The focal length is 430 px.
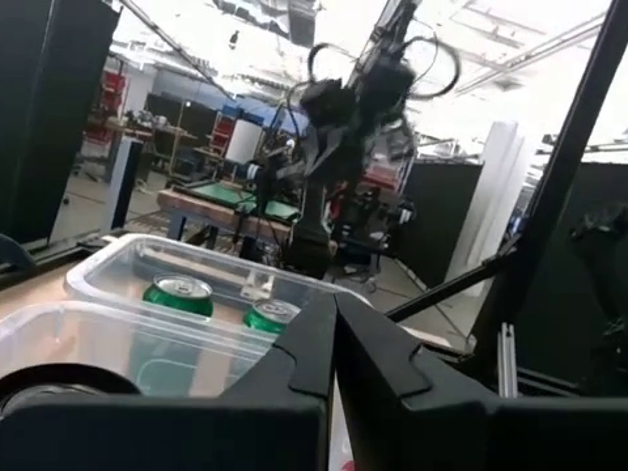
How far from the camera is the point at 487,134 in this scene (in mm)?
5186

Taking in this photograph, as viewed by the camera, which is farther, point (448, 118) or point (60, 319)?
point (448, 118)

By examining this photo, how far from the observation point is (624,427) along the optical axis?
0.04m

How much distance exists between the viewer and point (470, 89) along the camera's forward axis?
524.9 centimetres

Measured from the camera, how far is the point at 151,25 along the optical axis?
201.95 inches

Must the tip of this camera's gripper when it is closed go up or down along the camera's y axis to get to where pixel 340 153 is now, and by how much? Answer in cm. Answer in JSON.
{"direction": "up", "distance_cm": 11.1}

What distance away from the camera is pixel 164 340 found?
0.844 ft

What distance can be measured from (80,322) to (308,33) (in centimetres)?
550.8

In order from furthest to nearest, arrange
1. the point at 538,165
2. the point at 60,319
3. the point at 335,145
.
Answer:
the point at 538,165, the point at 335,145, the point at 60,319

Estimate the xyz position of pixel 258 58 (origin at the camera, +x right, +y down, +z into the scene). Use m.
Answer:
(-0.705, -2.234, 5.324)

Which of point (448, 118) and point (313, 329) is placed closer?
point (313, 329)

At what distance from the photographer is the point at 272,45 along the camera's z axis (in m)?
5.29

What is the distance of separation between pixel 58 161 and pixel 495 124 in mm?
4436

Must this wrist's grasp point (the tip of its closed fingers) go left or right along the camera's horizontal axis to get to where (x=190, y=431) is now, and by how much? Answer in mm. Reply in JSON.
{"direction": "left", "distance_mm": 17}

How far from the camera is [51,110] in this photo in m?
2.75

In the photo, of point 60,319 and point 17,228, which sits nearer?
point 60,319

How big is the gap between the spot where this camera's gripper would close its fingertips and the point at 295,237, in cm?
58.4

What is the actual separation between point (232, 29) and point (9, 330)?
5.74 metres

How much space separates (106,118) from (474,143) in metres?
4.58

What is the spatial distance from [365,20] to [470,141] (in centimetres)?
193.0

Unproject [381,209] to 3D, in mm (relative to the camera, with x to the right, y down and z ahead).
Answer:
(416, -159, 2658)

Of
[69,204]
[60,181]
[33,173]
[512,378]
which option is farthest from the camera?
[69,204]

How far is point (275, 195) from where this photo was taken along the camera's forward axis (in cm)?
203.8

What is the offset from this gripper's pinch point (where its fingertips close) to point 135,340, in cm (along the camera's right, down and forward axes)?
(-11.6, 4.5, 14.6)

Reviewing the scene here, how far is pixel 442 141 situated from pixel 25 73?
4.38 metres

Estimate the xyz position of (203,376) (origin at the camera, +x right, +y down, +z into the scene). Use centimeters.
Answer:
(-6.9, 8.8, 26.2)

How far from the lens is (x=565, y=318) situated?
2.44 m
